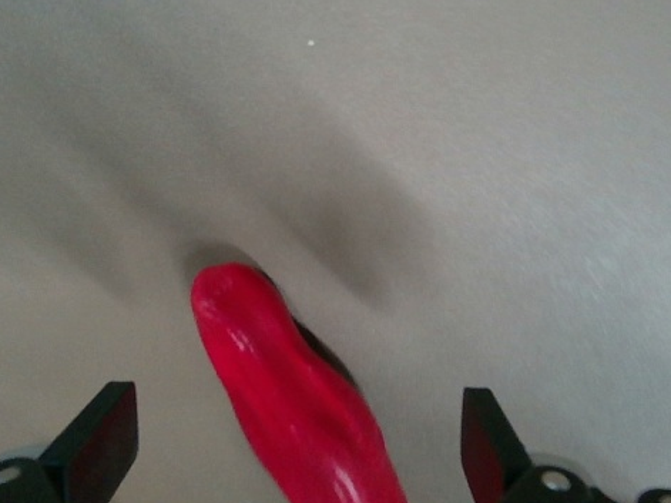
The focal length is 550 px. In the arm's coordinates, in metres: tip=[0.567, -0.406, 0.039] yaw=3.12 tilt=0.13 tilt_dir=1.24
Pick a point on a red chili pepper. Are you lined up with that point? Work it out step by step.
Red chili pepper: pixel (309, 428)
Spot straight below the gripper: (305, 389)
Gap right in the picture: about 0.002 m
Gap up in the picture: about -0.011 m
Picture right, in the arm's axes = (cos(yaw), sin(yaw)) = (cos(3.12), sin(3.12)) = (-1.000, 0.022)
Picture up, in the arm's axes = (-sin(yaw), cos(yaw)) = (-0.022, -1.000)
Move = gap right * picture right + gap up * picture up = 0.002 * (-1.000, 0.022) + (-0.011) * (-0.022, -1.000) = (-0.002, 0.011) m
New position = tip + move = (0.567, -0.406) + (-0.002, 0.011) = (0.565, -0.395) m
Distance to move = sqrt((-0.002)^2 + 0.011^2) = 0.011 m
Lined up (within 0.02 m)? 0.011 < 0.02, so yes
